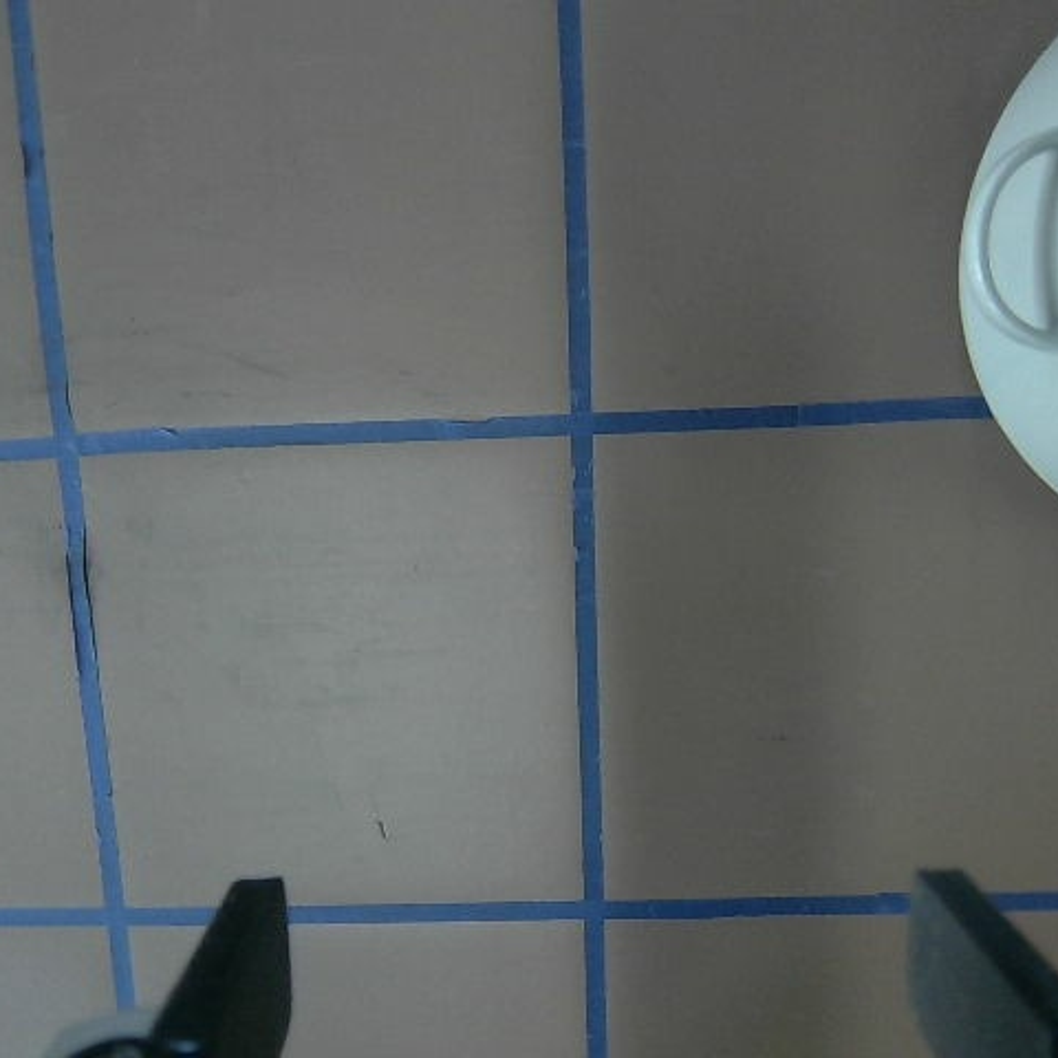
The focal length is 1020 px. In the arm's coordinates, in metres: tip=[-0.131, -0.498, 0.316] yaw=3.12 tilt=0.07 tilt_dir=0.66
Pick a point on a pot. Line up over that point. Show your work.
Pot: pixel (1056, 422)
Spot straight below the gripper: (574, 555)
Offset right in the picture ≈ 0.177 m
Offset up in the picture ≈ 0.065 m
Picture right, in the arm's axes = (cos(yaw), sin(yaw)) = (cos(3.12), sin(3.12)) = (-1.000, 0.022)
Picture up, in the arm's axes = (-sin(yaw), cos(yaw)) = (-0.022, -1.000)
Move = offset right × picture right + offset up × picture up = 0.177 × (-1.000, 0.022) + 0.065 × (-0.022, -1.000) = (-0.178, -0.061) m
New position = tip + move = (-0.131, -0.498) + (-0.178, -0.061) = (-0.309, -0.559) m
Distance to move = √((-0.178)² + (-0.061)²) = 0.188 m
Lined up already (within 0.02 m)? 0.188 ≥ 0.02, so no
